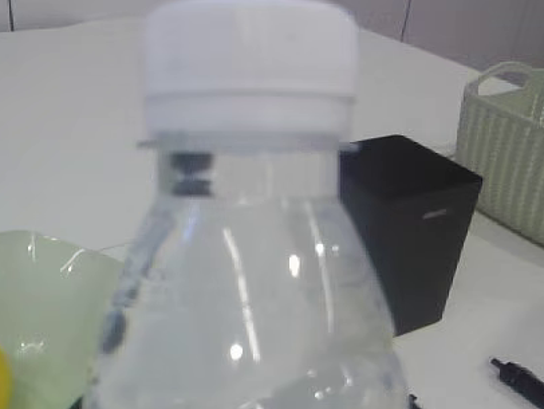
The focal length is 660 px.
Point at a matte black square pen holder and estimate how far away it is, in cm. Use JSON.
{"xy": [409, 199], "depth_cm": 35.1}
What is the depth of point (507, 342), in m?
0.414
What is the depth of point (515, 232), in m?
0.531
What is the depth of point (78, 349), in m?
0.366
